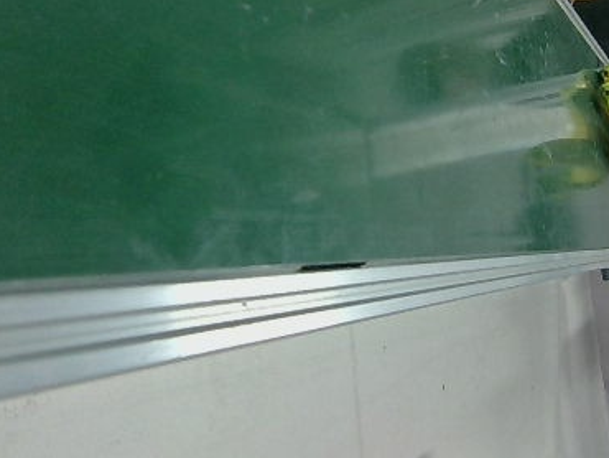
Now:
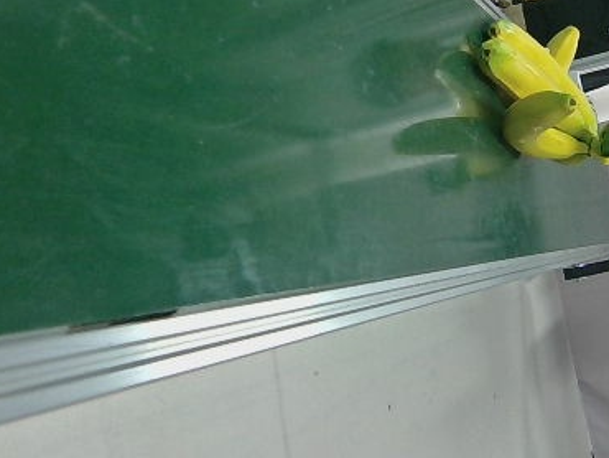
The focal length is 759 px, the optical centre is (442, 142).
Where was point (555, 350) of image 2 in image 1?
[585, 348]
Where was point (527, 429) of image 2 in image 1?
[558, 422]
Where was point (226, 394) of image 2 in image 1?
[311, 359]
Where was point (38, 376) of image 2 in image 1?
[290, 307]
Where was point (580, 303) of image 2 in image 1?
out of view
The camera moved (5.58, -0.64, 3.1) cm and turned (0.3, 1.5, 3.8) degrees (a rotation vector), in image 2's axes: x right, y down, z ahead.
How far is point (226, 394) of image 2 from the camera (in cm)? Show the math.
Same point in image 1: (311, 359)
Lens distortion: small
Without the rotation = (311, 359) rotated by (-0.3, -1.5, -3.8) degrees = (305, 373)
Shift in x = 305 - 226 = 79 px
Pixels from centre = 305 - 442 = -137 px
Depth = (focal length × move right - pixels from centre × move ahead) / shift = (759 × 5.58 - (-137) × 3.1) / 79 = (4235.22 - (-424.7)) / 79 = 4659.92 / 79 = 59.0 cm
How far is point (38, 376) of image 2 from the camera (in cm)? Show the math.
Same point in image 1: (290, 307)
Lens distortion: small
Without the rotation = (290, 307) rotated by (-0.3, -1.5, -3.8) degrees = (281, 323)
Shift in x = 281 - 38 = 243 px
Pixels from centre = 281 - 442 = -161 px
Depth = (focal length × move right - pixels from centre × move ahead) / shift = (759 × 5.58 - (-161) × 3.1) / 243 = (4235.22 - (-499.1)) / 243 = 4734.32 / 243 = 19.5 cm
